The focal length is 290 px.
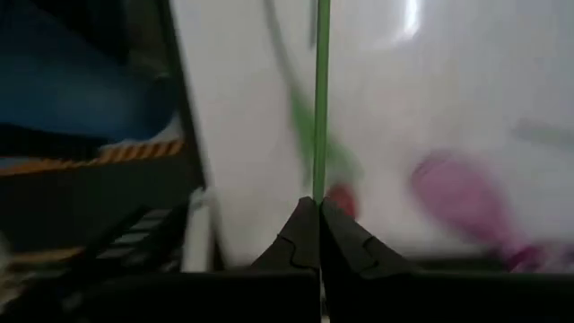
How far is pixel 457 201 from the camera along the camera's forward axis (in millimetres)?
312

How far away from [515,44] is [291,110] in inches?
8.30

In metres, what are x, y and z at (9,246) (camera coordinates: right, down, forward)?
(-1.196, 0.349, 1.227)

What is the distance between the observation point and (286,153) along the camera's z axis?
12.05 inches

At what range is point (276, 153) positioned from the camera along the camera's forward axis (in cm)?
30.7

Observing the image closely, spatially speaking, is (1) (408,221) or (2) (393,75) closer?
(2) (393,75)

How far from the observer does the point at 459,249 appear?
1.087 ft

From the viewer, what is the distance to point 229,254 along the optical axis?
352 millimetres

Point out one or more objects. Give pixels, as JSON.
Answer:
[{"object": "thin green stem", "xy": [320, 99]}]

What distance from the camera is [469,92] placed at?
27.5cm

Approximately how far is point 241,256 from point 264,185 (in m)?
0.099

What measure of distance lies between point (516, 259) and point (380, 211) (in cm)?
16.1

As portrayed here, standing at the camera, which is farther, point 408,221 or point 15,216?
point 15,216

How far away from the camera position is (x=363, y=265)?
6.1 centimetres

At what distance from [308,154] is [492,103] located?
185 millimetres

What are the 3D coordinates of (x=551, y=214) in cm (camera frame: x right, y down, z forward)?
(28.1, 5.5, 31.0)

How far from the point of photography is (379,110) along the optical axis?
28.6cm

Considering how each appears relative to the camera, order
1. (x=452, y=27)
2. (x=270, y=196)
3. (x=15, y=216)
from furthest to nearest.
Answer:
1. (x=15, y=216)
2. (x=270, y=196)
3. (x=452, y=27)
